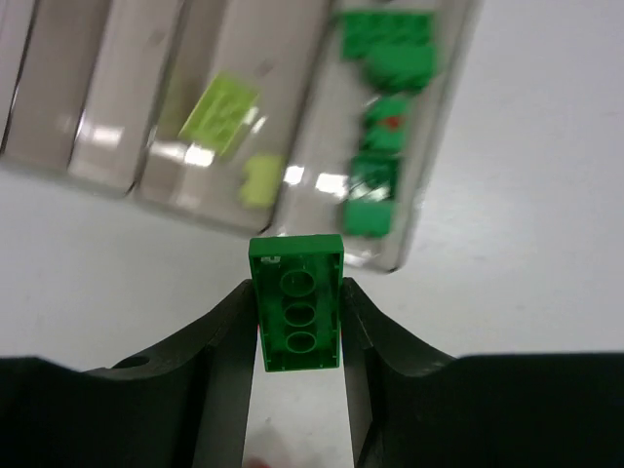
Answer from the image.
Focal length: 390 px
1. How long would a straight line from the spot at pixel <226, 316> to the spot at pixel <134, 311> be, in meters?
0.21m
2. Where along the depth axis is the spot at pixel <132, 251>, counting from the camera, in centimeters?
28cm
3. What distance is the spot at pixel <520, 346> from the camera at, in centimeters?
28cm
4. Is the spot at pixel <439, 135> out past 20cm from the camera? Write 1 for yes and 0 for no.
1
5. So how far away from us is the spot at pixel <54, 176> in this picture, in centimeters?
28cm
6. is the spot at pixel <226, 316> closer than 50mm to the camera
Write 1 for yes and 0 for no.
0
